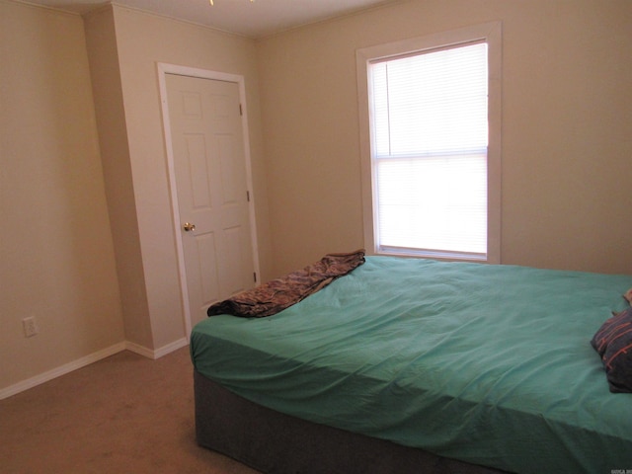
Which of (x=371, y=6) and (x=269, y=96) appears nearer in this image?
(x=371, y=6)

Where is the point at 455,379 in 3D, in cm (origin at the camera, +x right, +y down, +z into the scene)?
(46, 47, 150)

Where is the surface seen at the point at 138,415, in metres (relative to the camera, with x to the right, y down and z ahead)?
(-1.03, 1.03, 2.62)

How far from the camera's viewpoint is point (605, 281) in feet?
7.71

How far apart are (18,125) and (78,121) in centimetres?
40

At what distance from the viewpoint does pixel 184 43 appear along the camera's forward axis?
3.50m

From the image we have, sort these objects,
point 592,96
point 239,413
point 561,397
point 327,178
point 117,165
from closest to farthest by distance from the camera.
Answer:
point 561,397 < point 239,413 < point 592,96 < point 117,165 < point 327,178

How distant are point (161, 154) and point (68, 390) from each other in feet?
5.70

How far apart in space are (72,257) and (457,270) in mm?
2656

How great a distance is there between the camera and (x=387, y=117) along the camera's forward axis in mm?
3594

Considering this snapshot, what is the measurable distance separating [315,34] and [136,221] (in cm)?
211

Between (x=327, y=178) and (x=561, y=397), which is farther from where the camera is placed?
(x=327, y=178)

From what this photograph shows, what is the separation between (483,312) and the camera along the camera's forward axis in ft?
6.70

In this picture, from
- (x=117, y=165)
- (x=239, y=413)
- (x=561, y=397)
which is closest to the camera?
(x=561, y=397)

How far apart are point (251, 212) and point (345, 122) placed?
47.1 inches

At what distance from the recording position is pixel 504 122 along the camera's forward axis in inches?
121

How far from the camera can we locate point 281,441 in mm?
1923

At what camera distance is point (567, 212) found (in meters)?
2.95

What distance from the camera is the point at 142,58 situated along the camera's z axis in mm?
3225

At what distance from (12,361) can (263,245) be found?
2.16 meters

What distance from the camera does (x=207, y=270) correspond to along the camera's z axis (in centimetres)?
381

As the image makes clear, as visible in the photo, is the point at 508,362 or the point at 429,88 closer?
the point at 508,362

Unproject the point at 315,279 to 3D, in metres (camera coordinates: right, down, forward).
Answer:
(0.00, 0.26, 2.69)
